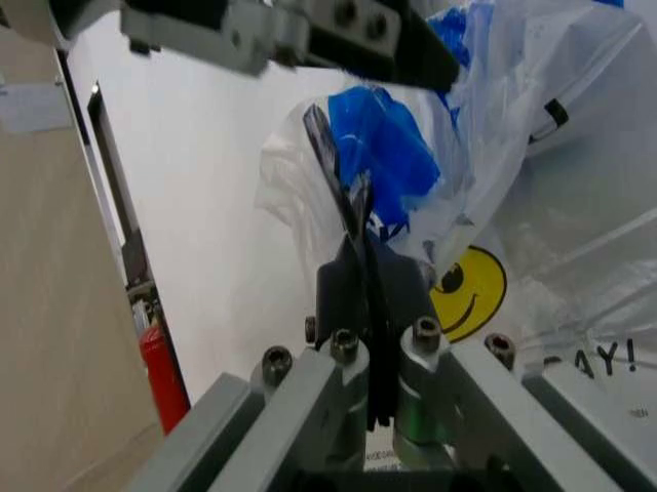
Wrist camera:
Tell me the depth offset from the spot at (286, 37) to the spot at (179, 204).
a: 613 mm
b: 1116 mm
a
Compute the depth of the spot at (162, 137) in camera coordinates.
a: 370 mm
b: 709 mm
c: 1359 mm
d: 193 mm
b
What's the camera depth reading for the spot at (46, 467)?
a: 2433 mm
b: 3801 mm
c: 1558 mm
c
